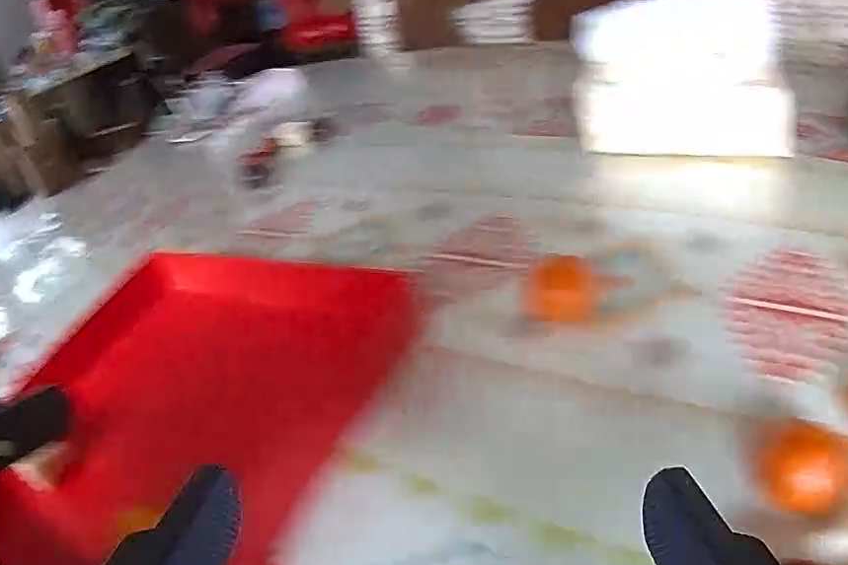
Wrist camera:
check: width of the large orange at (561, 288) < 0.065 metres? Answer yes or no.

Yes.

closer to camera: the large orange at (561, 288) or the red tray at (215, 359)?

The large orange.

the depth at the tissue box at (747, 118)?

0.348 metres.

